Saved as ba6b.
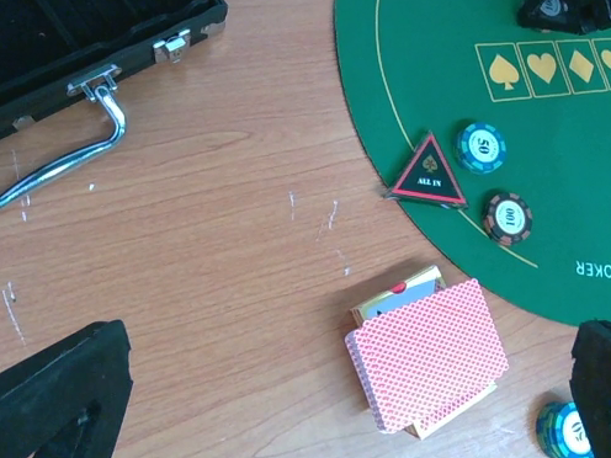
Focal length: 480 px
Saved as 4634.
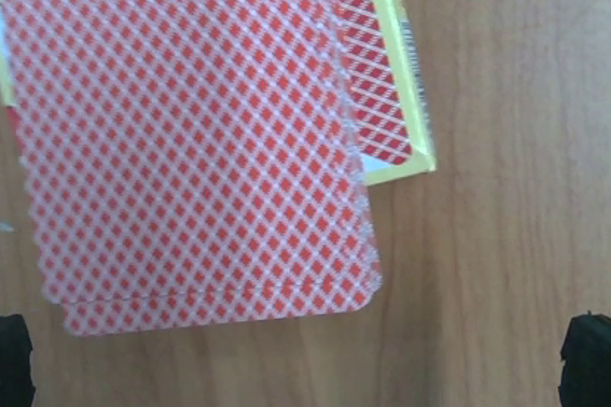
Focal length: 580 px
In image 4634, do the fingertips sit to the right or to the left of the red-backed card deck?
Right.
